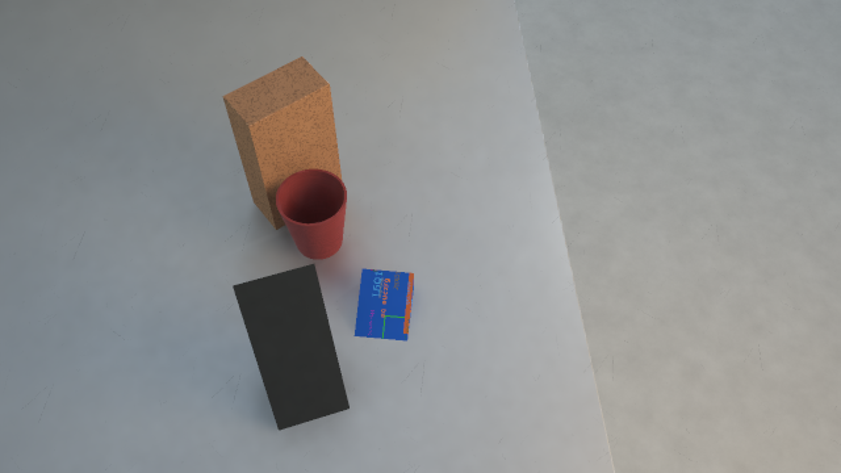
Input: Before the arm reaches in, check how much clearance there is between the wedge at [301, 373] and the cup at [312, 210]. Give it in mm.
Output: 107mm
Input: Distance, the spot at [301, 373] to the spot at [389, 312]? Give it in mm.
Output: 144mm
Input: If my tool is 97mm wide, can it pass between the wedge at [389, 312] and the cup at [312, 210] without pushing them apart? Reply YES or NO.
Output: NO
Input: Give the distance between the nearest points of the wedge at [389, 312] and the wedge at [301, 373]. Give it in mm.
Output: 29mm
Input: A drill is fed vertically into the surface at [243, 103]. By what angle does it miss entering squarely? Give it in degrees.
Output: 0°
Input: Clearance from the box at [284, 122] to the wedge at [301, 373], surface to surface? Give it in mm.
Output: 178mm
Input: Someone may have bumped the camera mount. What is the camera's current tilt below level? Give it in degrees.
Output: 56°
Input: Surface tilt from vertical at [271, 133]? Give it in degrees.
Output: 0°
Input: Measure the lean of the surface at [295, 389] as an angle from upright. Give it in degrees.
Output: 25°
